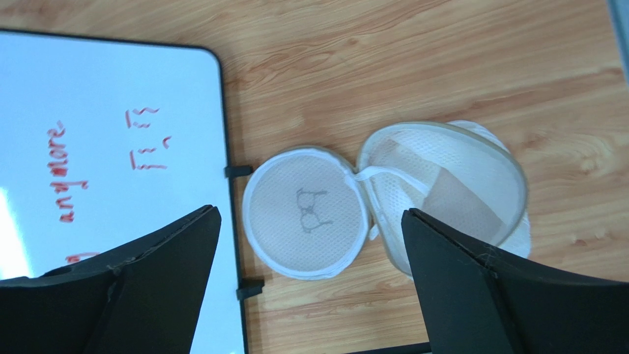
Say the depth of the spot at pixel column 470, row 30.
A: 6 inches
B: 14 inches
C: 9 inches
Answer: B: 14 inches
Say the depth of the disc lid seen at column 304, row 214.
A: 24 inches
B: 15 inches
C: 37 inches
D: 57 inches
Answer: B: 15 inches
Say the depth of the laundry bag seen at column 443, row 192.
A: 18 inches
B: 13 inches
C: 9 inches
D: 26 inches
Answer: B: 13 inches
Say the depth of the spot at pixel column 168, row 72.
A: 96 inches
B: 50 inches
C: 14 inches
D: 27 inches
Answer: C: 14 inches
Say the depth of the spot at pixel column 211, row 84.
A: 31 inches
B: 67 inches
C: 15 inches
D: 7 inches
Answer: C: 15 inches
